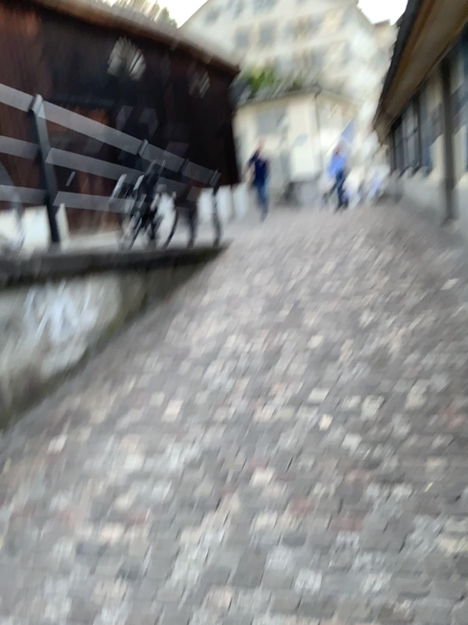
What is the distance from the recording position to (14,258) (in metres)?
3.52

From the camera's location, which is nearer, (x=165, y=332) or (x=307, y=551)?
(x=307, y=551)

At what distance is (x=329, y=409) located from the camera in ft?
10.7

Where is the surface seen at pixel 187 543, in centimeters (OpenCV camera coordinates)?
(-17, 85, 227)

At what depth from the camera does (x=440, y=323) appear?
4.39 m

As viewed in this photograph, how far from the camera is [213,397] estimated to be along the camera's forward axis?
3.62 m

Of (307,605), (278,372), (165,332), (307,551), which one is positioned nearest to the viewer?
(307,605)

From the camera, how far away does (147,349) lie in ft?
15.1

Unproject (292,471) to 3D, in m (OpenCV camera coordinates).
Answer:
(0.26, 0.70, 2.69)

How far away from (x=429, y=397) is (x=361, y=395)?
0.37m

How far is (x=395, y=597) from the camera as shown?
6.13 ft

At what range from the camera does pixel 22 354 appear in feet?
11.9

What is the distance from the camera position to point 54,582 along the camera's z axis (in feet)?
7.04

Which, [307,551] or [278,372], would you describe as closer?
[307,551]

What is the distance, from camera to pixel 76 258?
4.26m

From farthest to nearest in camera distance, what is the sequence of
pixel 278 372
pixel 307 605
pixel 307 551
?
pixel 278 372
pixel 307 551
pixel 307 605

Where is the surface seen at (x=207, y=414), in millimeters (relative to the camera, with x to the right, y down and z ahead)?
(-146, 568, 3389)

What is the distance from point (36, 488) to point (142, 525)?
26.1 inches

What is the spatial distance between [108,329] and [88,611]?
306cm

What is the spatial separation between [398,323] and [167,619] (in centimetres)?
311

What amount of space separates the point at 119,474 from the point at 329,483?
975 mm

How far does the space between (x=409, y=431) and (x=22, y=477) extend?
1863 mm
